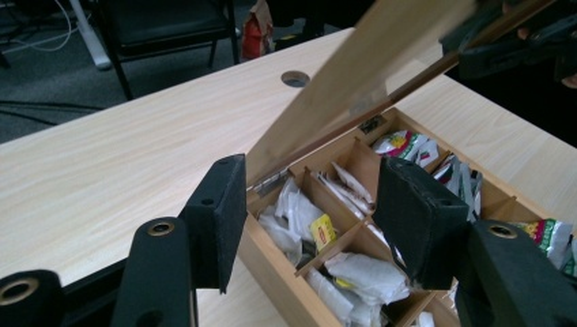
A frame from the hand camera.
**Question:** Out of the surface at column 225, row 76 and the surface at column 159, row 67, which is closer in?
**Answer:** The surface at column 225, row 76

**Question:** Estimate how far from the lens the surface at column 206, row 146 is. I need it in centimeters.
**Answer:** 37.8 cm

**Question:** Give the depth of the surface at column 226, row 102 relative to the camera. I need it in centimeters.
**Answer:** 43.8 cm

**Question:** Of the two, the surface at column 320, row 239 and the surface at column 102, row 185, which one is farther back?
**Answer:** The surface at column 102, row 185

